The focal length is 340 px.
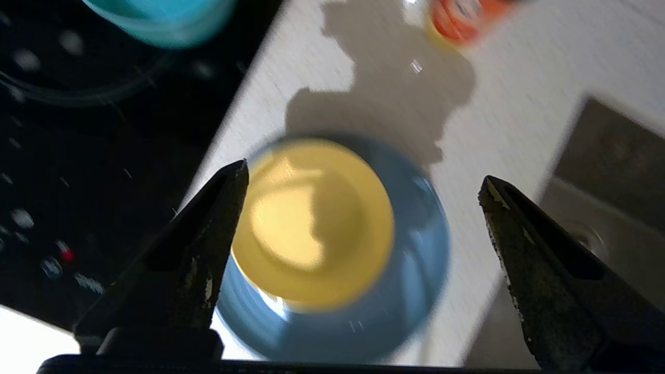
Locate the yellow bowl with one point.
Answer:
(311, 223)

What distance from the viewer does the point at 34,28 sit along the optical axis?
0.853 ft

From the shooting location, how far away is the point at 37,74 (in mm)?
261

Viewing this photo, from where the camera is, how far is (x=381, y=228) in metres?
0.268

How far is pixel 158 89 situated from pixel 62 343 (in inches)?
8.76

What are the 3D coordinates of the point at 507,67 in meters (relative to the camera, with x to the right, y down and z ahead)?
(0.164, -0.118, 0.318)

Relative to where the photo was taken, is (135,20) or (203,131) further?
(203,131)

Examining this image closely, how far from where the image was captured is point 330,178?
0.913 feet

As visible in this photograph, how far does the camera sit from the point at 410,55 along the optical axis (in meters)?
0.304

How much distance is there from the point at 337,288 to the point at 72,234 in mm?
218

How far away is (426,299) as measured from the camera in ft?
0.970

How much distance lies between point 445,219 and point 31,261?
341 mm

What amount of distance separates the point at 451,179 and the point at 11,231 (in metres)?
0.369

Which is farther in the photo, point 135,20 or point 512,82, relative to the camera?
point 512,82

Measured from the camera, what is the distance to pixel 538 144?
0.323 metres

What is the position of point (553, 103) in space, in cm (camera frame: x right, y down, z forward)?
(21.3, -8.6, 32.5)

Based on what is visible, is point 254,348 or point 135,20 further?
point 254,348

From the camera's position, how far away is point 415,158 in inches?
12.06
